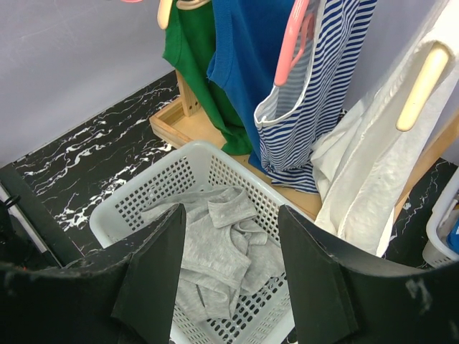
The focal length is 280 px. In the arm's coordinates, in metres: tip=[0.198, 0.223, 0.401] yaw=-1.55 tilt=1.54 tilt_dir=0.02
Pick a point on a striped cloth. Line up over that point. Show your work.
Striped cloth: at (300, 111)
Where the gripper would land: (239, 335)
Error right in the picture ≈ 0.080 m
Error up in the picture ≈ 0.185 m
Picture right, in the arm's axes = (cos(yaw), sin(yaw)) = (cos(-1.55), sin(-1.55)) = (0.021, -1.000)
Picture up, in the arm's axes = (-sin(yaw), cos(yaw)) = (1.000, 0.021)
Move = error right · picture right + error up · picture up = 0.080 · (0.021, -1.000) + 0.185 · (1.000, 0.021) = (0.187, -0.076) m
New position = tip + move = (0.198, 0.223) + (0.187, -0.076) = (0.385, 0.147) m
Distance to move = √(0.187² + (-0.076)²) = 0.202 m
Lined up already (within 0.02 m)? 0.202 ≥ 0.02, so no
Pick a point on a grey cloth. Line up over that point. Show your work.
Grey cloth: at (230, 259)
Where the gripper would land: (239, 335)
Error right in the picture ≈ -0.011 m
Error up in the picture ≈ 0.094 m
Picture right, in the arm's axes = (cos(yaw), sin(yaw)) = (cos(-1.55), sin(-1.55)) = (0.021, -1.000)
Picture up, in the arm's axes = (-sin(yaw), cos(yaw)) = (1.000, 0.021)
Move = error right · picture right + error up · picture up = -0.011 · (0.021, -1.000) + 0.094 · (1.000, 0.021) = (0.094, 0.013) m
New position = tip + move = (0.198, 0.223) + (0.094, 0.013) = (0.292, 0.236) m
Distance to move = √(0.094² + 0.013²) = 0.095 m
Lined up already (within 0.02 m)? 0.095 ≥ 0.02, so no
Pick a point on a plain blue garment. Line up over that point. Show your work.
Plain blue garment: at (249, 25)
Where the gripper would land: (239, 335)
Error right in the picture ≈ 0.026 m
Error up in the picture ≈ 0.314 m
Picture right, in the arm's axes = (cos(yaw), sin(yaw)) = (cos(-1.55), sin(-1.55)) = (0.021, -1.000)
Picture up, in the arm's axes = (-sin(yaw), cos(yaw)) = (1.000, 0.021)
Move = error right · picture right + error up · picture up = 0.026 · (0.021, -1.000) + 0.314 · (1.000, 0.021) = (0.315, -0.019) m
New position = tip + move = (0.198, 0.223) + (0.315, -0.019) = (0.513, 0.204) m
Distance to move = √(0.315² + (-0.019)²) = 0.316 m
Lined up already (within 0.02 m)? 0.316 ≥ 0.02, so no
